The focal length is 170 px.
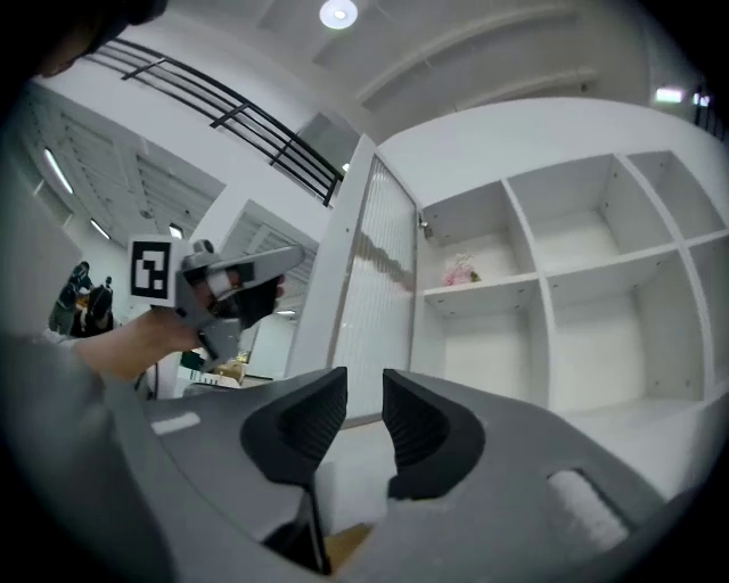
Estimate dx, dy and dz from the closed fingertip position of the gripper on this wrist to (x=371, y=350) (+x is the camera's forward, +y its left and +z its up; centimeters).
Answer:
(15.6, -1.8, -4.6)

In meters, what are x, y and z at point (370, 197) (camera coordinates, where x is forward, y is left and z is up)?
(0.321, -0.012, 0.180)

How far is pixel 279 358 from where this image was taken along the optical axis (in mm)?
5314

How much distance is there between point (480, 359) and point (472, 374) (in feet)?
0.17

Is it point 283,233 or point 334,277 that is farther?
point 283,233

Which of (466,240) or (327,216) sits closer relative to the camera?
(466,240)

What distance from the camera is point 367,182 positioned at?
320 millimetres

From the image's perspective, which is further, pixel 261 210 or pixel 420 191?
pixel 261 210

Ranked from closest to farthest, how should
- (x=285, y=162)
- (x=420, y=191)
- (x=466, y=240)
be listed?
(x=466, y=240)
(x=420, y=191)
(x=285, y=162)

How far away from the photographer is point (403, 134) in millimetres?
1428

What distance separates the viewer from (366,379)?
0.801 ft

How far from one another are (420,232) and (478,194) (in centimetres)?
23.0

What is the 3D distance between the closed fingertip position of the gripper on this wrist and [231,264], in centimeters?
14.7

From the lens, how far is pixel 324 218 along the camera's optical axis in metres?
1.71

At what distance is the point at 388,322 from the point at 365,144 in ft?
1.34

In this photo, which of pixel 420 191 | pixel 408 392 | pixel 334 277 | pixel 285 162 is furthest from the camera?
pixel 285 162

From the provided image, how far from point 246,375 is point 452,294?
20.528 feet

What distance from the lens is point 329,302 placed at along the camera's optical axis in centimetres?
21.4

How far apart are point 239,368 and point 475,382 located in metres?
5.81

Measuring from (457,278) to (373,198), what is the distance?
26.2 centimetres

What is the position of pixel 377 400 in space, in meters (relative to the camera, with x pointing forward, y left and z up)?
(0.252, -0.021, -0.185)

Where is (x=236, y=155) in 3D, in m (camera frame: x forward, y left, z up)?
(1.033, 1.079, 1.112)

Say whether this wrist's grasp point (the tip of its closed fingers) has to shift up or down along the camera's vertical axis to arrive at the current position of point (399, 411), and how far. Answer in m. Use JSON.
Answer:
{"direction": "down", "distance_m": 0.021}

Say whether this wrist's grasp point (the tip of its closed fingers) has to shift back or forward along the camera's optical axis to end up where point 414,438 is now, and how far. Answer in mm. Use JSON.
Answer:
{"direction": "back", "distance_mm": 34}

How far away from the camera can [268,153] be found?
4.794 ft

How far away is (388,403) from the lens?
99 millimetres

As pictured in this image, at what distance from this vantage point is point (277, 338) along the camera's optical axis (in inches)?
212.85
